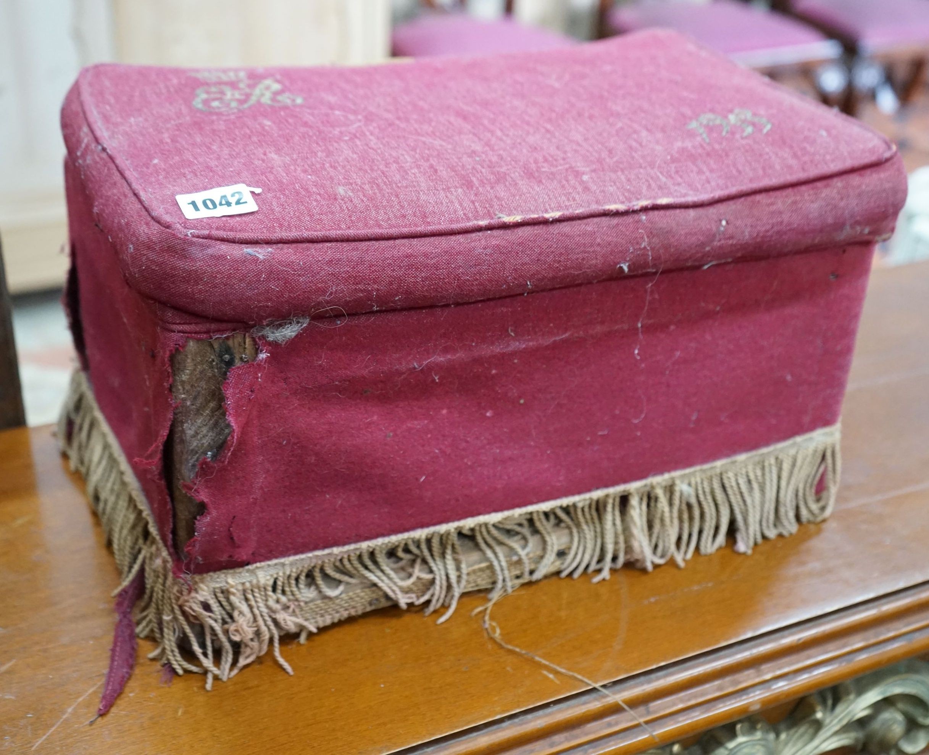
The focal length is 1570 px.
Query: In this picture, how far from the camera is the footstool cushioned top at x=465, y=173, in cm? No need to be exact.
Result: Around 70 cm.
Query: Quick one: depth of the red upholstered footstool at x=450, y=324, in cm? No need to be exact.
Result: 69 cm, roughly.
